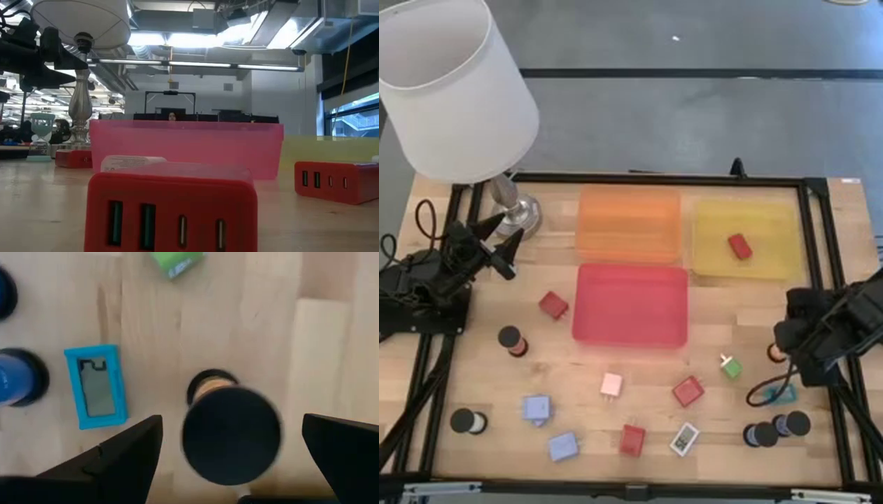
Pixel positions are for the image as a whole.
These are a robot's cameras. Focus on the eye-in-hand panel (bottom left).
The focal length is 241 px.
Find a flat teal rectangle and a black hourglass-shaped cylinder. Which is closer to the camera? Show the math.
Flat teal rectangle: at (95, 387), depth ≈ 18.1 cm
Black hourglass-shaped cylinder: at (229, 430), depth ≈ 9.9 cm
Compare the depths: 9.9 < 18.1
Answer: black hourglass-shaped cylinder
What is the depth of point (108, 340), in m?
0.187
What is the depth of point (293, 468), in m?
0.217
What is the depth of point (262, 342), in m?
0.197
